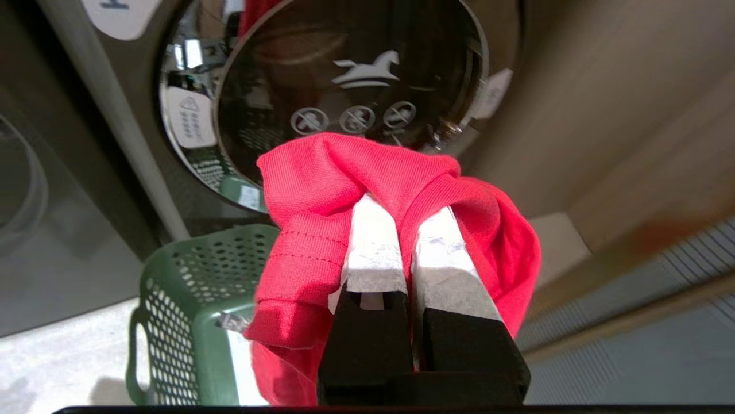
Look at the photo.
The picture puts pixel (x=256, y=186) at a depth of 601mm.
